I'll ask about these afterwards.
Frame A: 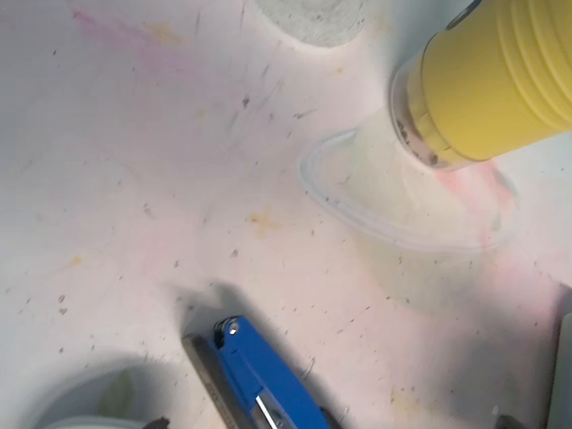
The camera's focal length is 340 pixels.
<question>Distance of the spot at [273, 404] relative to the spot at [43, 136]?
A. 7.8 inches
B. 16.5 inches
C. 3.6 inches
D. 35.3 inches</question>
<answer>A. 7.8 inches</answer>
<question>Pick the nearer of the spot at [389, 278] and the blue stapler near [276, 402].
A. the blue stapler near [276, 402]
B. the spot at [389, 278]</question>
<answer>A. the blue stapler near [276, 402]</answer>
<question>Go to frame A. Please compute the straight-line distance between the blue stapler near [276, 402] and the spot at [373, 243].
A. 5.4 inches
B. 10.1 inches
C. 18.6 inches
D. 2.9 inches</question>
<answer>A. 5.4 inches</answer>
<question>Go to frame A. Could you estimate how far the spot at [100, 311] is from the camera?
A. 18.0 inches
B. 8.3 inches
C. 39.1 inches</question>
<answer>B. 8.3 inches</answer>
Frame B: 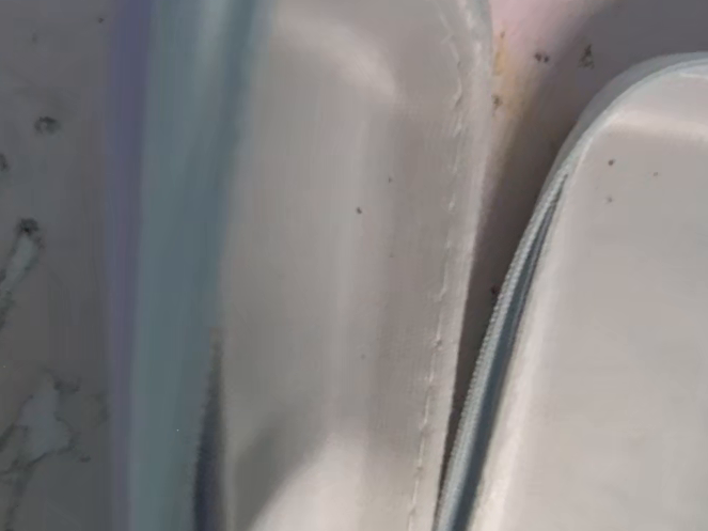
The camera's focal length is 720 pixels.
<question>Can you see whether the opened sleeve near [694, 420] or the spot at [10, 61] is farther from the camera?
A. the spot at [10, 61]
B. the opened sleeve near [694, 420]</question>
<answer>B. the opened sleeve near [694, 420]</answer>
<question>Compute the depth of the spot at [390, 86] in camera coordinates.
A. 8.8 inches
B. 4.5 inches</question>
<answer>B. 4.5 inches</answer>
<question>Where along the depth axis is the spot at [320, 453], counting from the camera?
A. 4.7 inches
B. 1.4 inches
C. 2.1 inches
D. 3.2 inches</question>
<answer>A. 4.7 inches</answer>
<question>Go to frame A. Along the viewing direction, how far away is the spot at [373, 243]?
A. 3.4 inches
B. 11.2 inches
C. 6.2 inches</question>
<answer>B. 11.2 inches</answer>
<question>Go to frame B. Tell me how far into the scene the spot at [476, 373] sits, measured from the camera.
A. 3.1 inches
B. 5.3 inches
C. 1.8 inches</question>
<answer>B. 5.3 inches</answer>
